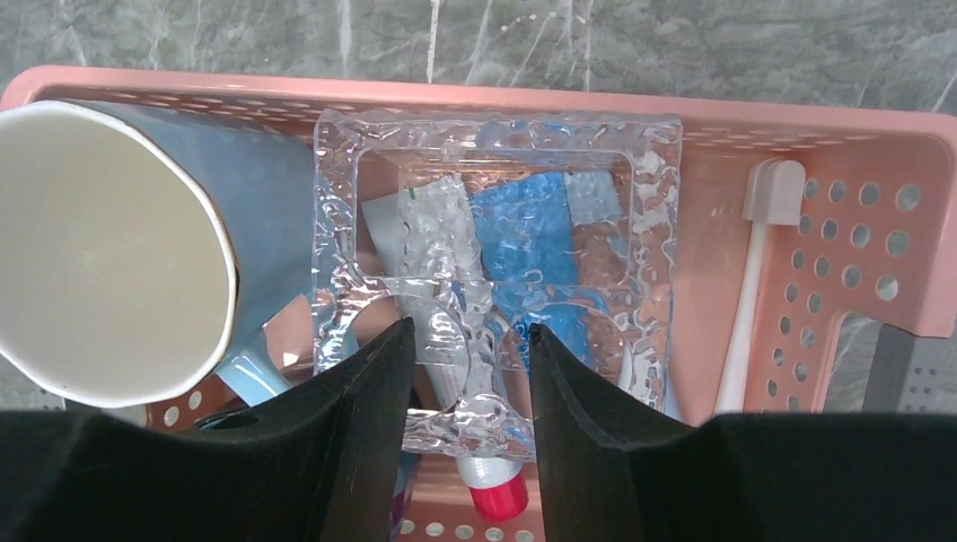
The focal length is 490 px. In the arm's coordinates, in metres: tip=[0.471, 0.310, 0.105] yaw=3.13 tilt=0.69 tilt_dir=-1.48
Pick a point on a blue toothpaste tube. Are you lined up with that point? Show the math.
Blue toothpaste tube: at (529, 243)
Spot straight below the gripper: (489, 279)
Error right in the image ~ 0.018 m
Error up in the image ~ 0.017 m
Image right, in the arm's axes = (cos(yaw), sin(yaw)) = (cos(3.13), sin(3.13)) = (-1.000, 0.012)
Image up, in the arm's axes = (-sin(yaw), cos(yaw)) = (-0.012, -1.000)
Move = error right * image right + error up * image up = 0.018 * (-1.000, 0.012) + 0.017 * (-0.012, -1.000) = (-0.018, -0.017) m
Goal = tip + move = (0.471, 0.310) + (-0.018, -0.017) = (0.453, 0.293) m
Distance to move = sqrt((-0.018)**2 + (-0.017)**2) = 0.025 m
Lined up (within 0.02 m)? 0.025 >= 0.02, so no
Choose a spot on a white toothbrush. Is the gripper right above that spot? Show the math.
White toothbrush: at (751, 282)
Spot straight below the gripper: (489, 279)
Error right in the image ~ 0.120 m
Error up in the image ~ -0.003 m
Image right, in the arm's axes = (cos(yaw), sin(yaw)) = (cos(3.13), sin(3.13)) = (-1.000, 0.012)
Image up, in the arm's axes = (-sin(yaw), cos(yaw)) = (-0.012, -1.000)
Move = error right * image right + error up * image up = 0.120 * (-1.000, 0.012) + (-0.003) * (-0.012, -1.000) = (-0.120, 0.004) m
Goal = tip + move = (0.471, 0.310) + (-0.120, 0.004) = (0.351, 0.314) m
Distance to move = sqrt((-0.120)**2 + 0.004**2) = 0.120 m
Lined up (within 0.02 m)? 0.120 >= 0.02, so no
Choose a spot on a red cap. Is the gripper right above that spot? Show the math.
Red cap: at (497, 495)
Spot straight below the gripper: (489, 279)
Error right in the image ~ 0.004 m
Error up in the image ~ -0.101 m
Image right, in the arm's axes = (cos(yaw), sin(yaw)) = (cos(3.13), sin(3.13)) = (-1.000, 0.012)
Image up, in the arm's axes = (-sin(yaw), cos(yaw)) = (-0.012, -1.000)
Move = error right * image right + error up * image up = 0.004 * (-1.000, 0.012) + (-0.101) * (-0.012, -1.000) = (-0.003, 0.101) m
Goal = tip + move = (0.471, 0.310) + (-0.003, 0.101) = (0.468, 0.411) m
Distance to move = sqrt((-0.003)**2 + 0.101**2) = 0.101 m
Lined up (within 0.02 m)? 0.101 >= 0.02, so no
